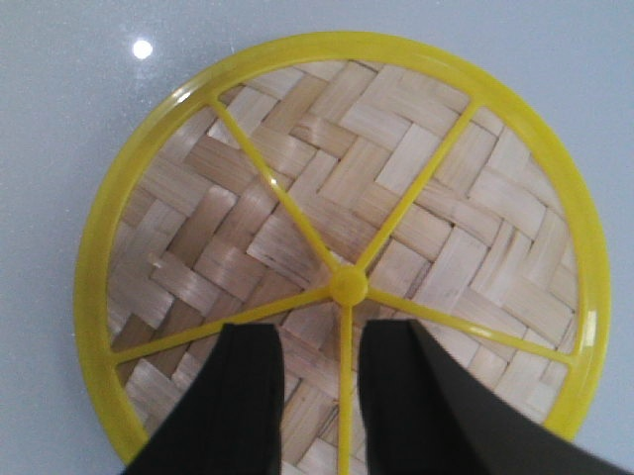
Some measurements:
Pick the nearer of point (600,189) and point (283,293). point (283,293)
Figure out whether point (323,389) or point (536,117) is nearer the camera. point (323,389)
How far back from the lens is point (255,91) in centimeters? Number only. 20.4
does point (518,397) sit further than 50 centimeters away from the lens no
